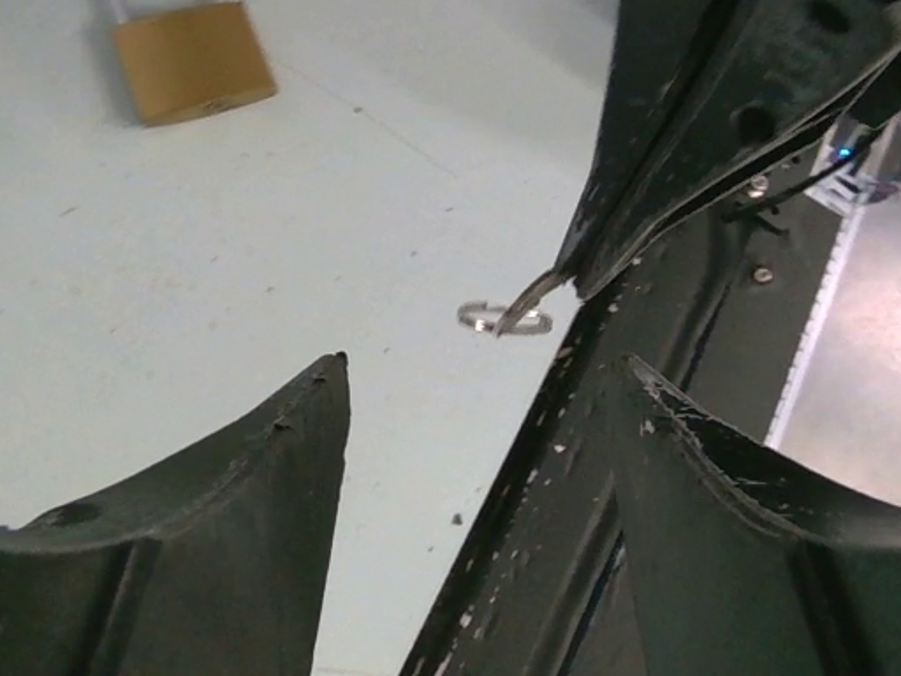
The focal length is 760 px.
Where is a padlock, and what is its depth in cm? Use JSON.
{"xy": [189, 55], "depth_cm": 36.3}
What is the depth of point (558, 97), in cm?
44.4
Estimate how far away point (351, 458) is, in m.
0.367
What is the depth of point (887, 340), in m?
0.482
